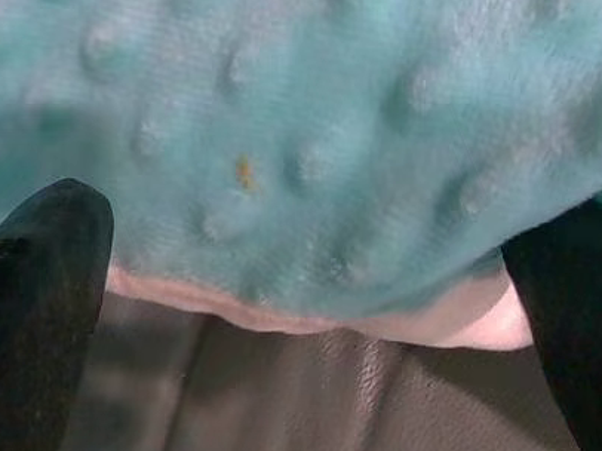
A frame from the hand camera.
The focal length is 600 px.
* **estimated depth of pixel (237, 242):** 102 mm.
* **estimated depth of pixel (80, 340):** 88 mm.
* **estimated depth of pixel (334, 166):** 90 mm.
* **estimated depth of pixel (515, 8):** 77 mm.
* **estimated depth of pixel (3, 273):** 68 mm.
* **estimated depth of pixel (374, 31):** 84 mm.
